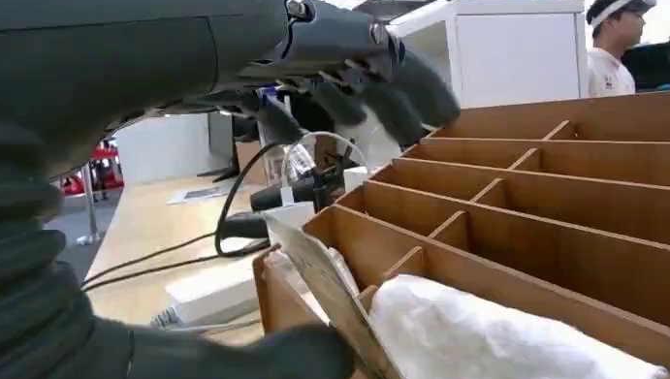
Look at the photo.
**Question:** Report the depth value at the point at <473, 61>.
**Answer:** That's 422 mm.

**Question:** How far from the camera would you say the point at <655, 213> is?
**Answer:** Around 121 mm.

**Question:** quick check: the point at <550, 87> or the point at <612, 208> closer to cam?
**Answer:** The point at <612, 208> is nearer.

**Question:** I need to know if the point at <465, 189> is closer than 100 mm to the camera. (yes/no)
**Answer:** no

